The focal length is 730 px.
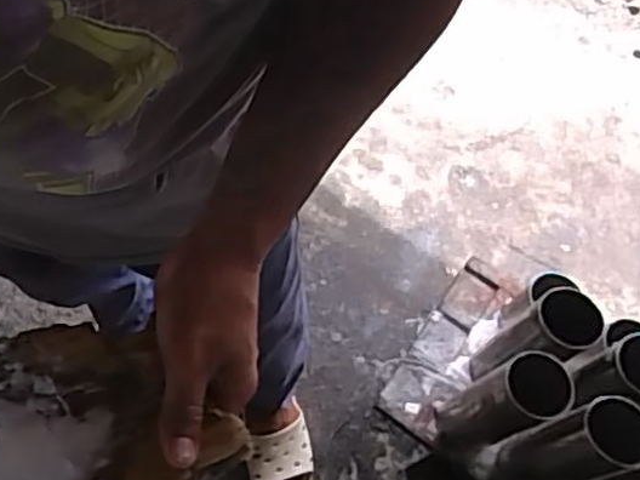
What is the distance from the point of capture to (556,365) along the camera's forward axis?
87.0 cm

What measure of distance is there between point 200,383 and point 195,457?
1.57 inches

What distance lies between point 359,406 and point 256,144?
0.898 meters

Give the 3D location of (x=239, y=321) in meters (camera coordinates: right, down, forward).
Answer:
(-0.044, 0.044, 0.394)

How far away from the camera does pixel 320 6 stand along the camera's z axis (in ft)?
1.298

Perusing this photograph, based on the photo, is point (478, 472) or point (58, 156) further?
point (478, 472)

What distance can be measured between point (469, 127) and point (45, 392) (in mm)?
1286

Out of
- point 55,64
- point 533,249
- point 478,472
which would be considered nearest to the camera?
point 55,64

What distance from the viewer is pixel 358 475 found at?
1202 millimetres

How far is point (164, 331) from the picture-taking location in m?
0.389

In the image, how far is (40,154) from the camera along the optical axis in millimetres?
380

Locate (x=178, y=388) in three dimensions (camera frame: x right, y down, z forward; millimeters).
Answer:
(-76, 79, 387)

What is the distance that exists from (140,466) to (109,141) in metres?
0.178

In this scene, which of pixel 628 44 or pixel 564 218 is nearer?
pixel 564 218

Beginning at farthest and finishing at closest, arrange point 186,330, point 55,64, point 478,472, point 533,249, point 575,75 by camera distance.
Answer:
point 575,75, point 533,249, point 478,472, point 186,330, point 55,64

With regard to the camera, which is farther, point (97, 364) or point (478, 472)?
point (478, 472)

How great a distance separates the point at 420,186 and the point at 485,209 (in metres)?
0.129

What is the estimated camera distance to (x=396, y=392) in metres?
1.058

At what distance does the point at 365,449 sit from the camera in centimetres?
122.0

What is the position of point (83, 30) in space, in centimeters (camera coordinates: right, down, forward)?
(-10.9, -9.6, 31.6)

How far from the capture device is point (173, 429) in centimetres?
39.0

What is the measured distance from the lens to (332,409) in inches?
48.72

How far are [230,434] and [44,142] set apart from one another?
0.612 feet
